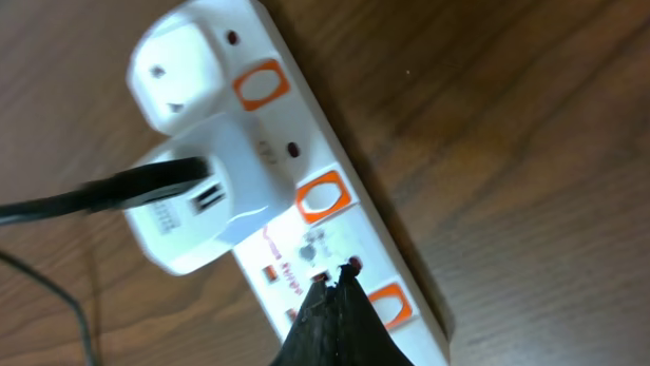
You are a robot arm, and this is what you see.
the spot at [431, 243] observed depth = 155 mm.
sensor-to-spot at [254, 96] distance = 145 mm.
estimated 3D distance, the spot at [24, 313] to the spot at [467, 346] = 329 mm.
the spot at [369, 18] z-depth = 148 mm.
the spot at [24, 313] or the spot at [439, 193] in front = The spot at [439, 193].
